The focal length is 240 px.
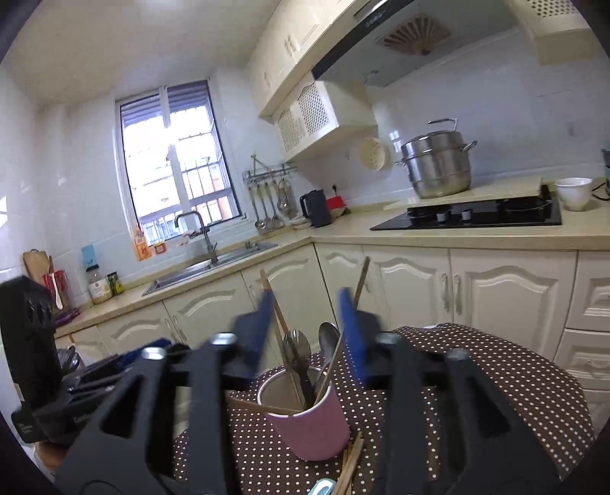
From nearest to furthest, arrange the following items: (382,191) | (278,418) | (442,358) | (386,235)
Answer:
1. (442,358)
2. (278,418)
3. (386,235)
4. (382,191)

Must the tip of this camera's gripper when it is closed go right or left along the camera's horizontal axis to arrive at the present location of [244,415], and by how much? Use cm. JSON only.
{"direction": "left", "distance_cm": 9.8}

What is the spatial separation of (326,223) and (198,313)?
3.040 ft

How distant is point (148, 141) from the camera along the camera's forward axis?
4.644 feet

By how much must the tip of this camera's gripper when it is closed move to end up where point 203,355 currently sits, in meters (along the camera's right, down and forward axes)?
(-0.037, 0.005, -0.061)

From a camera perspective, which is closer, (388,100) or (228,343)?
(228,343)

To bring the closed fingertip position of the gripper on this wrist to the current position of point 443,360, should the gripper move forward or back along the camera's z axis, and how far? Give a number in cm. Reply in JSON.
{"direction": "back", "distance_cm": 6.5}

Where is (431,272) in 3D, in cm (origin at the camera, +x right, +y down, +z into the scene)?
(39.4, 11.7, 66.7)

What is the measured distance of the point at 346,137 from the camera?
1442mm

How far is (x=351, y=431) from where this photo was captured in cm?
21.3

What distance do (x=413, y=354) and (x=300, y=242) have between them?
1.18 metres

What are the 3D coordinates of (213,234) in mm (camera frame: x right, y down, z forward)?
(-658, -4, 1570)

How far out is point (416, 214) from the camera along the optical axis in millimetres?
896

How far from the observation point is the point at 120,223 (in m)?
1.22

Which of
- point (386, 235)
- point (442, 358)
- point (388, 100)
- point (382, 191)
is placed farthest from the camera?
point (382, 191)

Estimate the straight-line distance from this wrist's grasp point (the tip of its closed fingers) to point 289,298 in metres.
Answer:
1.13

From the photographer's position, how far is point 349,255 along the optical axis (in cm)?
103.6

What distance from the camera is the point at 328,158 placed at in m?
1.80

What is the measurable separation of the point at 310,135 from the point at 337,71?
0.56 meters

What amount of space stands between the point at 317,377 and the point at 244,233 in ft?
5.02

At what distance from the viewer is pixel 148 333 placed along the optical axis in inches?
33.96

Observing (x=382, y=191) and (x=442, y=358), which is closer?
(x=442, y=358)

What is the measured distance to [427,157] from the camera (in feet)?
2.48

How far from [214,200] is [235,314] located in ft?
3.13

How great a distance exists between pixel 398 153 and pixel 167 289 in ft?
4.68

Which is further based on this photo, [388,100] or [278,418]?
[388,100]

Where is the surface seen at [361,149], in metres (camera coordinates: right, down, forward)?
(0.358, -0.556, 1.434)
